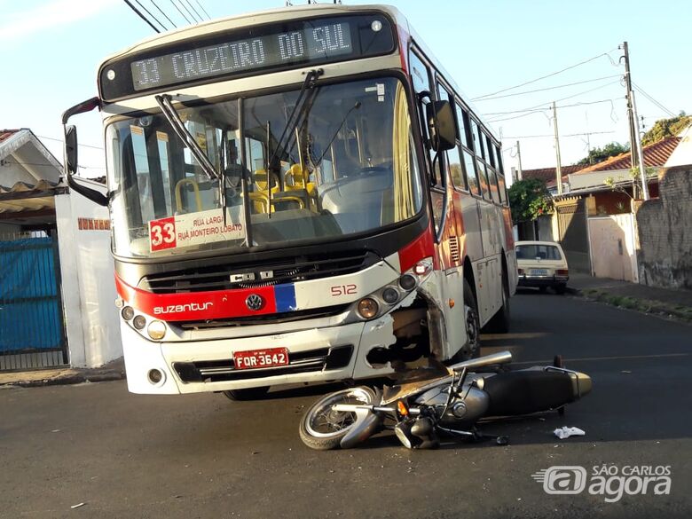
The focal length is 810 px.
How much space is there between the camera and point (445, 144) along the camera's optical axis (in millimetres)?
6824

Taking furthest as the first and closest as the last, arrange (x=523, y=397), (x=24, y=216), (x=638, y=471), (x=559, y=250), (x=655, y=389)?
(x=559, y=250), (x=24, y=216), (x=655, y=389), (x=523, y=397), (x=638, y=471)

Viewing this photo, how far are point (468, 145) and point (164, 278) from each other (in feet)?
17.4

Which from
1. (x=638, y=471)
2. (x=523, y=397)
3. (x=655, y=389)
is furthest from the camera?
(x=655, y=389)

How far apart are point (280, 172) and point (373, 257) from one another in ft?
3.34

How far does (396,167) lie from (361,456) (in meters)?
2.26

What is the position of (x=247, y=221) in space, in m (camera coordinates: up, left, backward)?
(0.30, 0.77, -6.38)

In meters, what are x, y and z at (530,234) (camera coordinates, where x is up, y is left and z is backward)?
(1.28, -9.52, -41.66)

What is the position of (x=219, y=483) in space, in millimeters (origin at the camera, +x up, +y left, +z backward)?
(-1562, 880, -5637)

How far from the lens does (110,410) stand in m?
9.15

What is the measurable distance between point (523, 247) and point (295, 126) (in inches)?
712

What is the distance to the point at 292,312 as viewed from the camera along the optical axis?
6.33 metres

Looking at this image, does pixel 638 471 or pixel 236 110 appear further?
pixel 236 110

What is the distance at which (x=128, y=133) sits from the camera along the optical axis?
6.88m

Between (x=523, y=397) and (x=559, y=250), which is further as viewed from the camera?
(x=559, y=250)

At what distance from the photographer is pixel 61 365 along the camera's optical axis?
1255 cm

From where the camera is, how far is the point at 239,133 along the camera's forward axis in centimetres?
650

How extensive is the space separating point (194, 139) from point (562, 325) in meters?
9.77

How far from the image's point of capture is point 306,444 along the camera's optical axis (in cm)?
639

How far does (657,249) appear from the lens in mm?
21453

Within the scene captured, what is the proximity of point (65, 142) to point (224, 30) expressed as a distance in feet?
5.74

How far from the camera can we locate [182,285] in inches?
256

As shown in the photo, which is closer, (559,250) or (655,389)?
(655,389)
